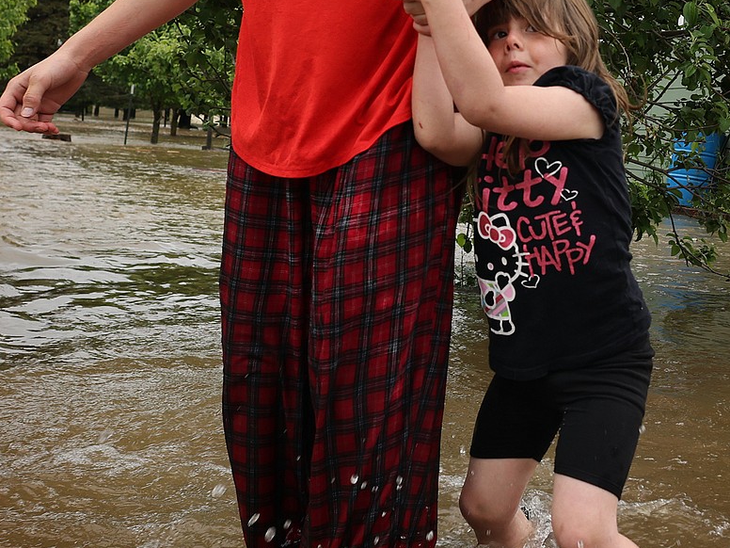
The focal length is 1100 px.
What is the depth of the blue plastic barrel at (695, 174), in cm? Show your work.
Edge pixels: (713, 132), (689, 207)
Actual span ≈ 38.7 cm
Apparent span = √((713 − 689)² + (207 − 132)²) = 79 px
Depth = focal length × actual span / apparent span = 1100 × 38.7 / 79 = 538.9 cm
